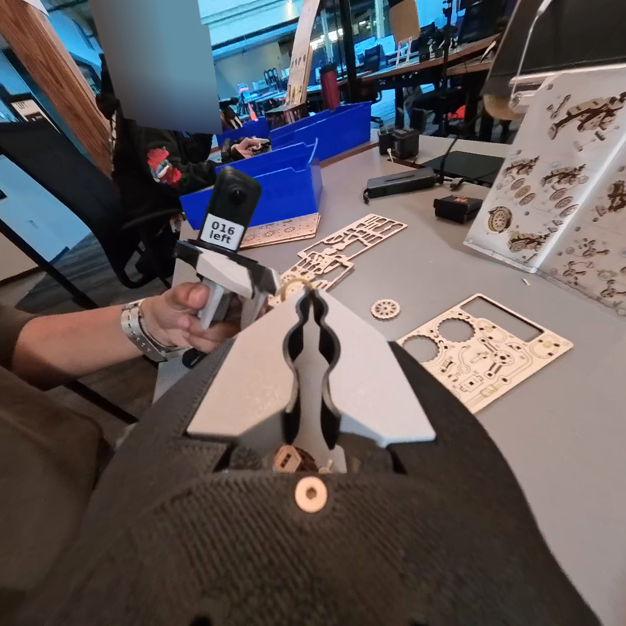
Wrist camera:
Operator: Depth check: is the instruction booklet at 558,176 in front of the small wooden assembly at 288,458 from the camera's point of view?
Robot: No.
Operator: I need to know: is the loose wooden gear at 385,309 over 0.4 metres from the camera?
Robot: No.
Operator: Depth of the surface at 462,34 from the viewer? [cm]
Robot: 226.1 centimetres.
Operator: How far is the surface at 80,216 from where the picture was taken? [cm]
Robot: 95.4 centimetres.
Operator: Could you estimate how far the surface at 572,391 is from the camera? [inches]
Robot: 7.7 inches.
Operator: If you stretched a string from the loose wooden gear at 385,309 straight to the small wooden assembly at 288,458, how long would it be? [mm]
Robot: 193 millimetres.
